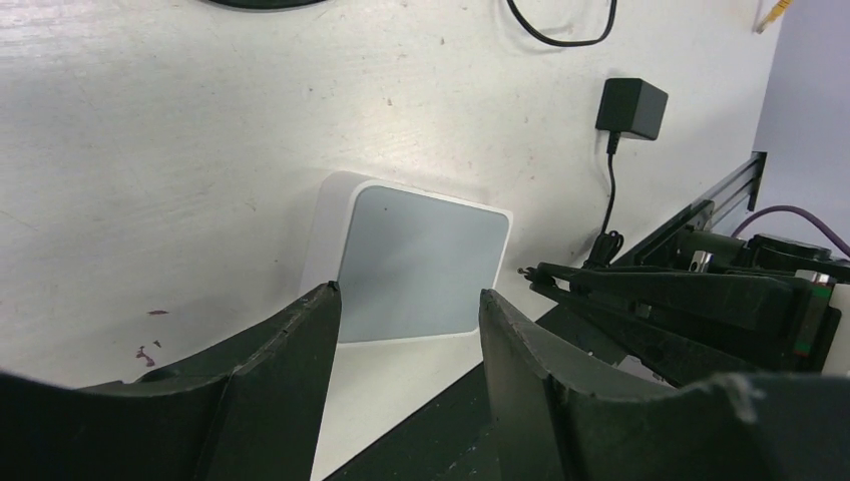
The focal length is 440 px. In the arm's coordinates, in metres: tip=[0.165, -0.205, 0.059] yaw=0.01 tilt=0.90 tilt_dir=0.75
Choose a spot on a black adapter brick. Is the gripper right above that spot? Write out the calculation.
Black adapter brick: pixel (632, 104)
Spot straight below the gripper: (359, 271)
Offset right in the image: about 0.214 m
Offset up in the image: about 0.062 m
Image right, in the arm's axes = (cos(yaw), sin(yaw)) = (cos(0.01), sin(0.01)) = (1.000, 0.010)
Image up, in the arm's axes = (-sin(yaw), cos(yaw)) = (-0.010, 1.000)
Move = offset right * image right + offset up * image up = 0.214 * (1.000, 0.010) + 0.062 * (-0.010, 1.000) = (0.213, 0.064) m
Target = tip + move = (0.165, -0.205) + (0.213, 0.064) = (0.378, -0.141) m
Distance to move = sqrt(0.213^2 + 0.064^2) = 0.222 m
Lined up (within 0.02 m)? 0.222 >= 0.02, so no
